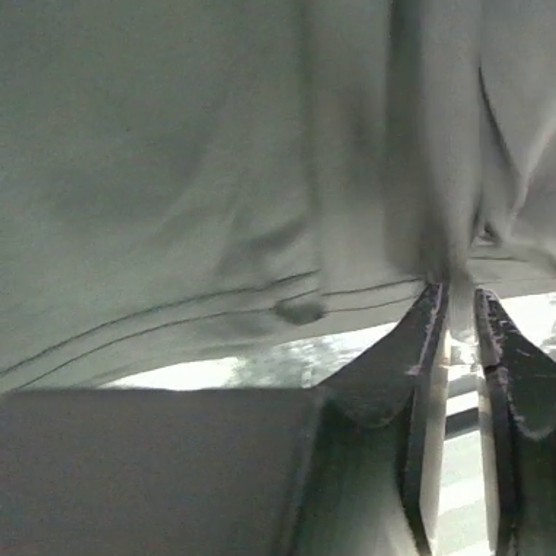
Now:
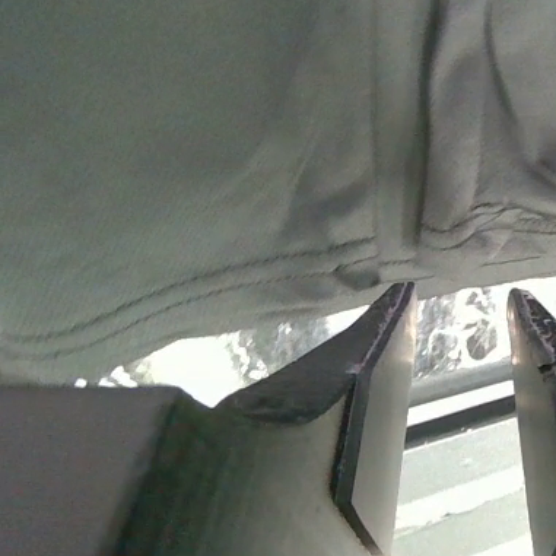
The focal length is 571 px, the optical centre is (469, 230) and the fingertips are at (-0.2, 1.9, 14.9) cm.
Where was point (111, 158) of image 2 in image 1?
[28, 200]
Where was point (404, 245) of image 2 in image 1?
[351, 277]
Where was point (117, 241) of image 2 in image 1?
[39, 284]
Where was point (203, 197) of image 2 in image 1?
[127, 239]
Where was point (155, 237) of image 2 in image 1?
[78, 279]
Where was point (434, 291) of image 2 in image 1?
[391, 316]
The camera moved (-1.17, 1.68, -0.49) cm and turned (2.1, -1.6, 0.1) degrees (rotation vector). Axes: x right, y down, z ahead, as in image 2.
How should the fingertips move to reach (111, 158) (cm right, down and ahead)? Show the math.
Same point in image 1: (28, 200)
Lens distortion: small
Without the rotation = (28, 200) rotated by (-2.1, 1.6, -0.1) degrees = (53, 222)
Disparity in y = 222 - 158 = 64 px
Pixels from centre = 222 - 230 = -8 px
Depth = (focal length * move down - pixels from centre * move ahead) / disparity = (571 * 1.68 - (-8) * (-0.49)) / 64 = (959.28 - 3.92) / 64 = 955.36 / 64 = 14.9 cm
Right of the camera: about -9.5 cm
Down from the camera: about -1.9 cm
From the fingertips = (right, down, depth) - fingertips = (-9.5, -1.9, 14.9) - (-0.2, 1.9, 14.9) = (-9.3, -3.8, 0.0) cm
If I closed now, would that point be between the fingertips? no
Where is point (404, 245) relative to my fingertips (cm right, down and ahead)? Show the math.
Same point in image 1: (351, 277)
Lens distortion: small
Without the rotation = (351, 277) rotated by (-2.1, 1.6, -0.1) degrees = (367, 298)
Disparity in y = 298 - 245 = 53 px
Pixels from centre = 298 - 230 = 68 px
Depth = (focal length * move down - pixels from centre * move ahead) / disparity = (571 * 1.68 - 68 * (-0.49)) / 53 = (959.28 - (-33.32)) / 53 = 992.6 / 53 = 18.7 cm
Right of the camera = (x - centre x) * depth / focal length = (404 - 469) * 18.7 / 571 = -2.1 cm
Down from the camera = (y - centre y) * depth / focal length = (245 - 230) * 18.7 / 571 = 0.5 cm
From the fingertips = (right, down, depth) - fingertips = (-2.1, 0.5, 18.7) - (-0.2, 1.9, 14.9) = (-1.9, -1.4, 3.8) cm
If I closed now, would that point be between the fingertips? no
